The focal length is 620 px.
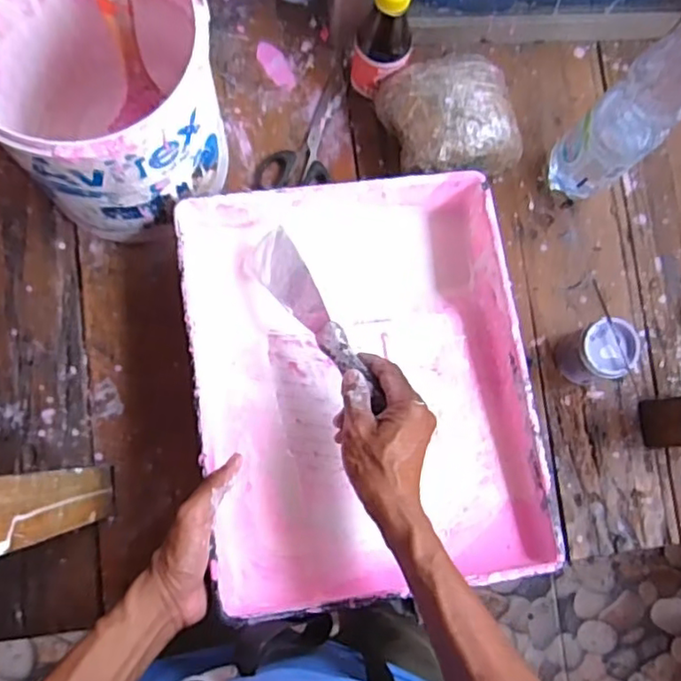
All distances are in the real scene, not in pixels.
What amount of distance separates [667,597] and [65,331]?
1371 millimetres

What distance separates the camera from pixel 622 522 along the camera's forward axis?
1.999ft

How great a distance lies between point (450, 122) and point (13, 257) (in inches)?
17.09

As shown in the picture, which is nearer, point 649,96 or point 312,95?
point 649,96

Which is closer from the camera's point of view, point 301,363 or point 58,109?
point 301,363

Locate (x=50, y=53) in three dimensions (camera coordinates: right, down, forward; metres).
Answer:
(-0.259, -0.256, 0.584)

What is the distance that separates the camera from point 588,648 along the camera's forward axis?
1298mm

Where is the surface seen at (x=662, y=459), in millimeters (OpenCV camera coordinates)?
(332, 122, 618)

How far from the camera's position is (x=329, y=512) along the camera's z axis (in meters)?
0.520

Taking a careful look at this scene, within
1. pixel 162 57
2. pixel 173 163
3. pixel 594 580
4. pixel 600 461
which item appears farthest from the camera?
pixel 594 580

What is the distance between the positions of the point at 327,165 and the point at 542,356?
296 mm

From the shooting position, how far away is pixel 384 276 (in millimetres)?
601

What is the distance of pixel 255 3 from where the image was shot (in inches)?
26.76

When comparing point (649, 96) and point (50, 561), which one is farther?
point (50, 561)

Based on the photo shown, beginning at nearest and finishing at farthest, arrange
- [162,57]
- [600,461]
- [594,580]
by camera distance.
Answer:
[162,57]
[600,461]
[594,580]

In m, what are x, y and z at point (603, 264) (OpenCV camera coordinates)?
(0.280, -0.080, 0.652)

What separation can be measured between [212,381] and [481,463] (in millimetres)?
249

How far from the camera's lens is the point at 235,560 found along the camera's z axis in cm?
49.9

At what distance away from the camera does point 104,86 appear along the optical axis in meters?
0.648

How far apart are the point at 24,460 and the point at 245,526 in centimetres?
22.9

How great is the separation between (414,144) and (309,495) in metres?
0.340

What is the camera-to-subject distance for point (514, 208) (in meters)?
0.656

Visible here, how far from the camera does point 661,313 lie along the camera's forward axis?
64.8 cm
